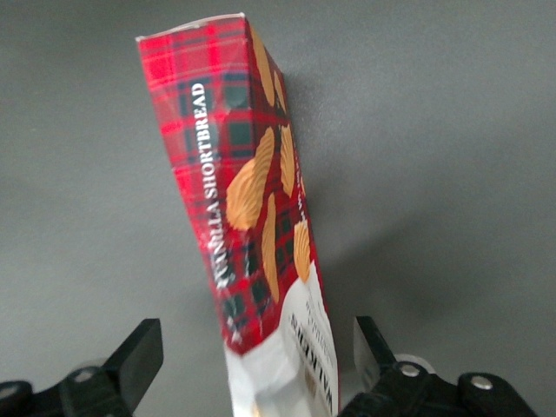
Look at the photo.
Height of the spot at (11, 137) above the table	0.0 cm
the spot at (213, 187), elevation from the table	10.3 cm
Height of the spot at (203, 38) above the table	10.3 cm
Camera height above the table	22.7 cm
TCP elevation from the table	7.5 cm
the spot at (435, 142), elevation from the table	0.0 cm
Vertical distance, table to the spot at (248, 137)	9.8 cm
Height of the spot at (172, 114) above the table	10.2 cm
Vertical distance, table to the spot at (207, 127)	10.2 cm
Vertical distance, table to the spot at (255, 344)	10.5 cm
